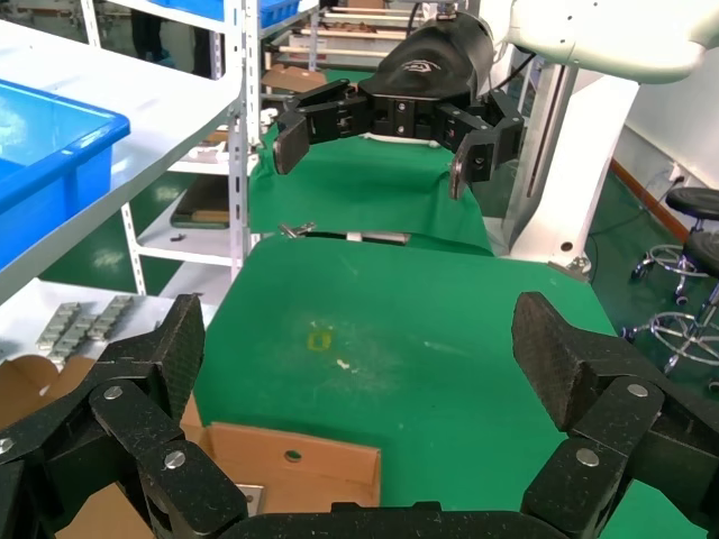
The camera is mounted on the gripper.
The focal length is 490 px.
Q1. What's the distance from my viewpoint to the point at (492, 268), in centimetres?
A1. Approx. 88.4cm.

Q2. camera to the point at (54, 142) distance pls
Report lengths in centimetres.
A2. Approx. 39.0cm.

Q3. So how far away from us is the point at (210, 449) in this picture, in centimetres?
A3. Approx. 49.3cm.

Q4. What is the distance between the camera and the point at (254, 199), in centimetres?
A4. Approx. 130.5cm.

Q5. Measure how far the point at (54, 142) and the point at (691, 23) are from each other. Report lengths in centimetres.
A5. Approx. 60.2cm.

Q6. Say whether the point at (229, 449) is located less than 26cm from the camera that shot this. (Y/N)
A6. N.

